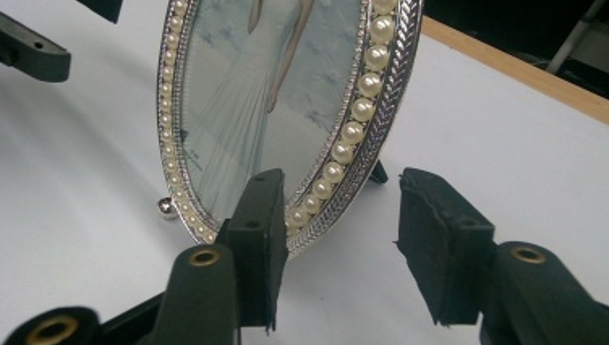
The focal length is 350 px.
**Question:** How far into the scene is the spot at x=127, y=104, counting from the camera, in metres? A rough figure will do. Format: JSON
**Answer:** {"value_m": 0.26}

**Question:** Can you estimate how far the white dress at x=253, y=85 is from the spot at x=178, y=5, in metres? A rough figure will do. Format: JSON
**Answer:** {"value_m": 0.06}

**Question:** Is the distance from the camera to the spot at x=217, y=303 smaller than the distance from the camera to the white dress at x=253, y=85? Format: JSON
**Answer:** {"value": true}

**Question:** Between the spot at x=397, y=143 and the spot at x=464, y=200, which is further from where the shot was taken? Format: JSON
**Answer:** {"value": "spot at x=397, y=143"}

